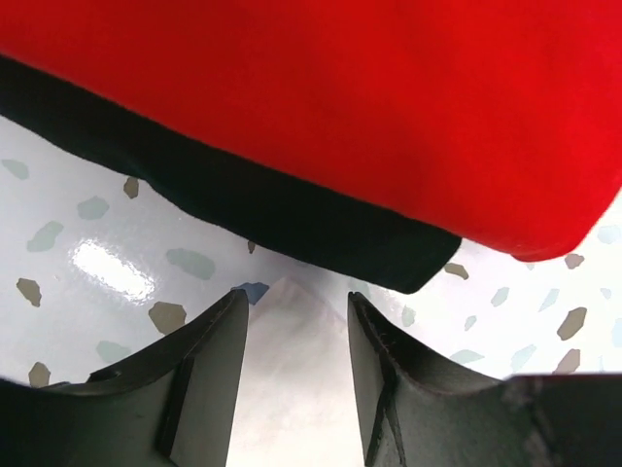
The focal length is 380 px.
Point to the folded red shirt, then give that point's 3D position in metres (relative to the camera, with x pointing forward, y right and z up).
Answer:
(389, 97), at (0.084, 0.016, 0.031)

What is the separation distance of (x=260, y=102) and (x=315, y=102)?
0.038 feet

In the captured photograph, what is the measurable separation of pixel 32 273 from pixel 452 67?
0.171 m

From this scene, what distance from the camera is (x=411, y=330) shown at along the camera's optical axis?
0.184 m

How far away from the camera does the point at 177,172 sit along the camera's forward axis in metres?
0.110

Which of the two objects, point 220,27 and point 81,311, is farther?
point 81,311

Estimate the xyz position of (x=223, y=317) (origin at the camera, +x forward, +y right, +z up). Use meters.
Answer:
(0.110, -0.027, -0.023)

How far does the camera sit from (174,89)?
0.248 feet

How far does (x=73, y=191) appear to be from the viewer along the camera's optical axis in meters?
0.152

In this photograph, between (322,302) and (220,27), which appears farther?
(322,302)

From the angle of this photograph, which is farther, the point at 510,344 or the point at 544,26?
the point at 510,344

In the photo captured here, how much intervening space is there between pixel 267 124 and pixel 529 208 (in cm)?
7.4

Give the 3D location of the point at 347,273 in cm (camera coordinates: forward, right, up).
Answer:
(13.5, 1.1, -1.3)

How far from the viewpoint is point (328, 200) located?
0.381 feet

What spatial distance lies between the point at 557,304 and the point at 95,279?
222mm

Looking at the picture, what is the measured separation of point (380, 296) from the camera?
179 millimetres

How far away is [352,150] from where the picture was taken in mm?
87

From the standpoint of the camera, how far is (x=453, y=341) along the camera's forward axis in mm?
188
